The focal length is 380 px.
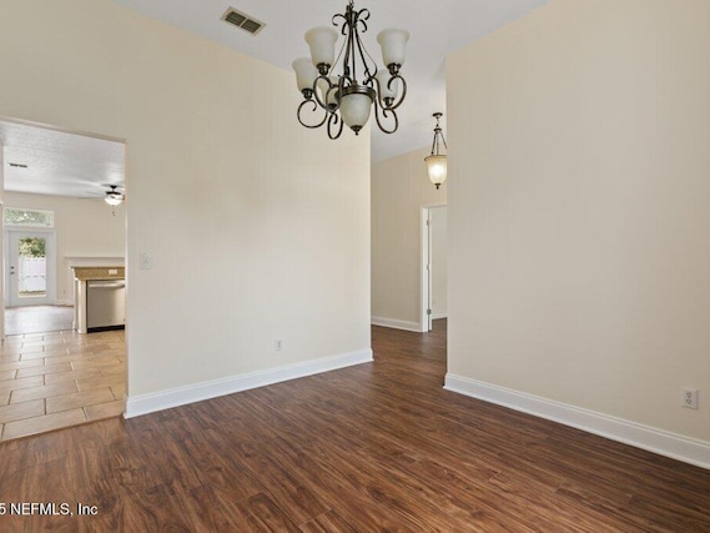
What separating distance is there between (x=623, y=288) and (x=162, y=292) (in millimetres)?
3404

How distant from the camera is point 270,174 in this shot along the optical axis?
147 inches

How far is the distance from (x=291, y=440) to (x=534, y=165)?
271 centimetres

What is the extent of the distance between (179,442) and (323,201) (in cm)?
263

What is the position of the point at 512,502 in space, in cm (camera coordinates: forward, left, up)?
(187, -78, -117)

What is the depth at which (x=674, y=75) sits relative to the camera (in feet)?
7.50

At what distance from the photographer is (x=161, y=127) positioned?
121 inches

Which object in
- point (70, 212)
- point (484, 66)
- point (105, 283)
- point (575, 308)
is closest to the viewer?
point (575, 308)

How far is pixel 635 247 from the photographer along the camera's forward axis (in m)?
2.44

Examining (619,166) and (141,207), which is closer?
(619,166)

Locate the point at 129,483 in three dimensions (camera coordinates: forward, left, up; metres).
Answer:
(2.05, 1.22, -1.17)

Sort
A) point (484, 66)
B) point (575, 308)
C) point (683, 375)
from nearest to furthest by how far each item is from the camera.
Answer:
point (683, 375)
point (575, 308)
point (484, 66)

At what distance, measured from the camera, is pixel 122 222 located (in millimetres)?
10615

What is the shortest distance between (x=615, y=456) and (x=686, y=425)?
448 mm

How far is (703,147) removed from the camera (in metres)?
2.19

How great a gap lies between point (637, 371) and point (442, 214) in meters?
5.81

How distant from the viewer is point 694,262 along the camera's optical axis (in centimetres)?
223

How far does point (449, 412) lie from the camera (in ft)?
9.86

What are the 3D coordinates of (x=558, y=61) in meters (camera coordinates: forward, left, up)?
(2.81, -1.51, 1.52)

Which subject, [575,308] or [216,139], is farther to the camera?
[216,139]

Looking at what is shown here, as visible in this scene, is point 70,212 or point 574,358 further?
point 70,212

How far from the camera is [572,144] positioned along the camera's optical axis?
2733mm

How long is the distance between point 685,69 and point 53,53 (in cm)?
409
